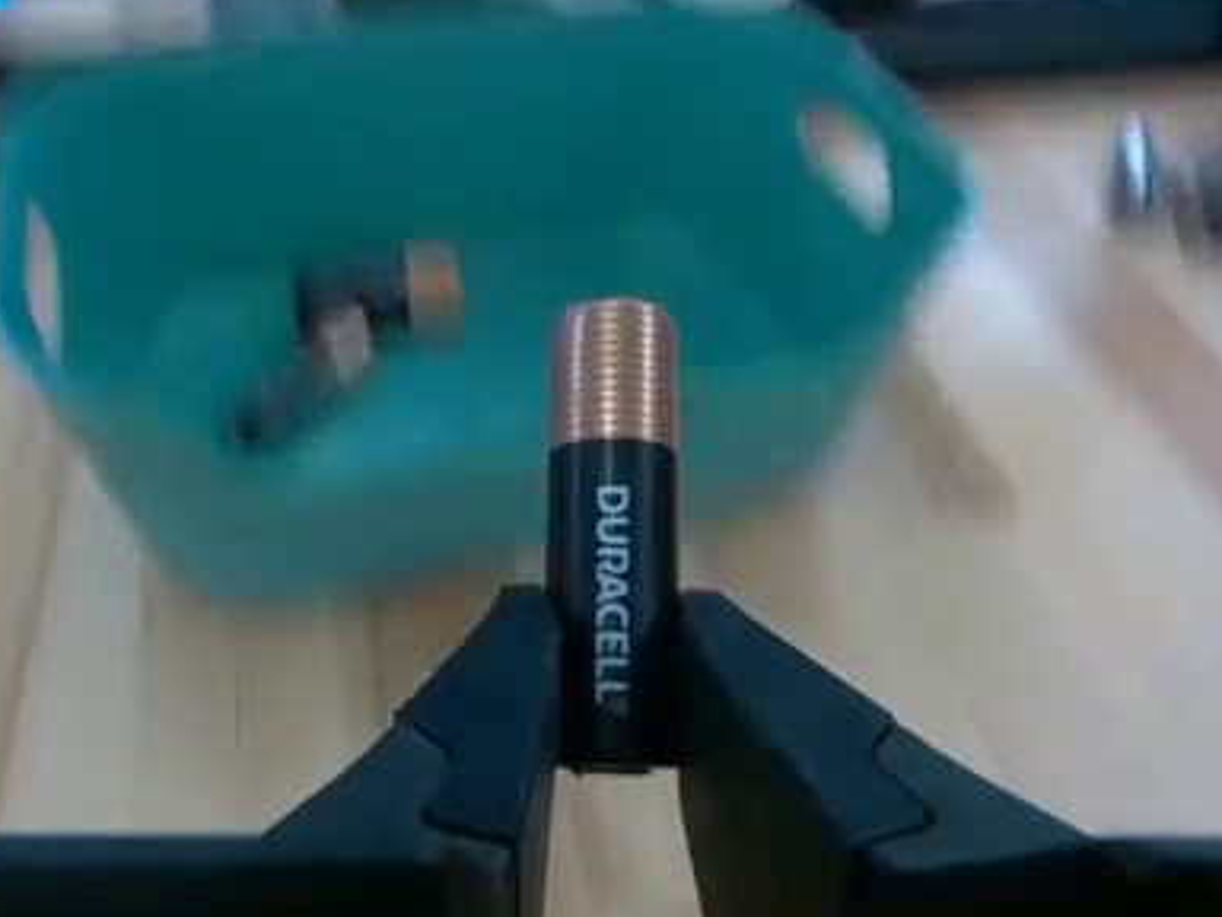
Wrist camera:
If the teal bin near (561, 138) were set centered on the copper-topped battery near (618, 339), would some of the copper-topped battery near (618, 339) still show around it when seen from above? no
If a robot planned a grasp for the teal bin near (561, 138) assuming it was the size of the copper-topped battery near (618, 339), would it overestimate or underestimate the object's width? underestimate
